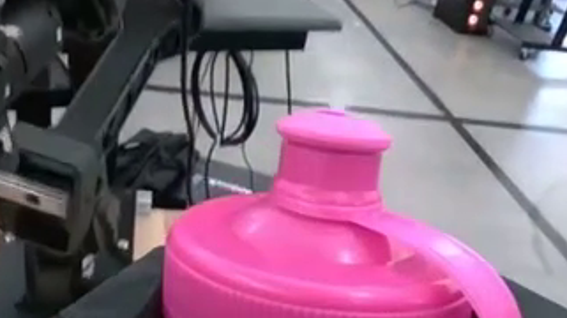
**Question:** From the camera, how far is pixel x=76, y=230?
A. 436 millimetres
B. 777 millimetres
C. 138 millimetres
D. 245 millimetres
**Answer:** D

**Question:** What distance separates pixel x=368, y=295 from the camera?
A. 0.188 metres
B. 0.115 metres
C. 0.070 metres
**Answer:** C

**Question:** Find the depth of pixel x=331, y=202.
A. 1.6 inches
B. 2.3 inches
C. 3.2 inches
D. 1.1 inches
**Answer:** C

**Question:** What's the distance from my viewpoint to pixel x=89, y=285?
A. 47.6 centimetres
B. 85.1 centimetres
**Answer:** A

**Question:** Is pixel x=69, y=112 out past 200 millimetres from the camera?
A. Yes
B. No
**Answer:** A

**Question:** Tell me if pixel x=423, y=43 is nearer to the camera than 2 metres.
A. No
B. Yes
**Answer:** A

